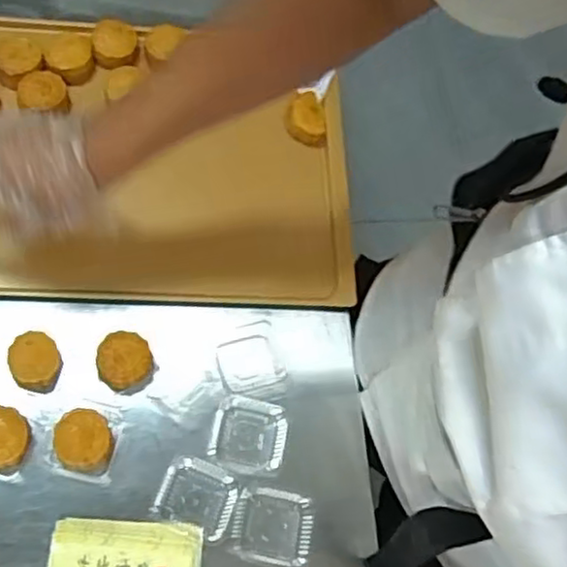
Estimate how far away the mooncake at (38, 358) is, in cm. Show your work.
Endpoints: (34, 331), (34, 392)
Actual size ≈ 5.4 cm
Size in the image = 392 - 331 = 61 px
Focal length ≈ 680 px
Depth = focal length × actual size / size in the image = 680 × 5.4 / 61 = 60.2 cm
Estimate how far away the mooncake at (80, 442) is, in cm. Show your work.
Endpoints: (84, 408), (84, 474)
Actual size ≈ 5.7 cm
Size in the image = 474 - 408 = 66 px
Depth = focal length × actual size / size in the image = 680 × 5.7 / 66 = 58.7 cm
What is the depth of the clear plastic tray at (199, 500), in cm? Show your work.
Endpoints: (161, 481), (233, 513)
Actual size ≈ 6.7 cm
Size in the image = √((233 - 161)² + (513 - 481)²) = 79 px
Depth = focal length × actual size / size in the image = 680 × 6.7 / 79 = 57.7 cm
